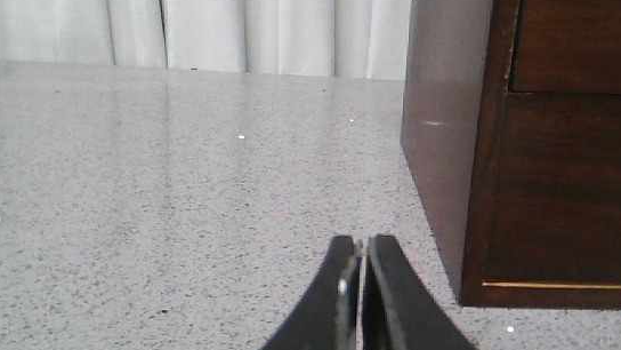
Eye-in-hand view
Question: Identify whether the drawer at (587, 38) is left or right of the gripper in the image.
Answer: right

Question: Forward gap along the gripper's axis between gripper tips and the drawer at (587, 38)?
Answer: 15.5 cm

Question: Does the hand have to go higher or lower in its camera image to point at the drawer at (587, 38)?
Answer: up

